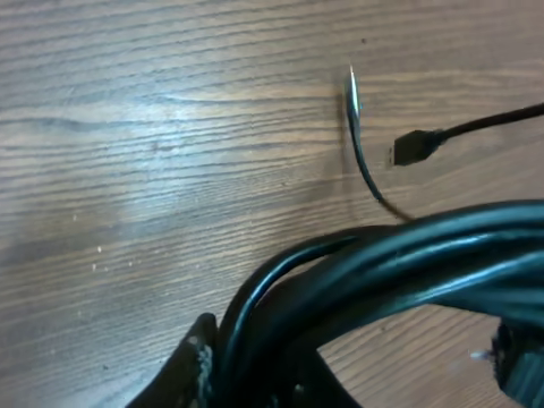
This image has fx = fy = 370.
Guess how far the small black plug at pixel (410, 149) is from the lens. 30.8 cm
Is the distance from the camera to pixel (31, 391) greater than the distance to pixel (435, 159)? no
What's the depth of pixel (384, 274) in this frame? 8.7 cm
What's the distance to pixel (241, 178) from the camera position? 24.7 cm
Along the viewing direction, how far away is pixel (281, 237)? 26.0 cm
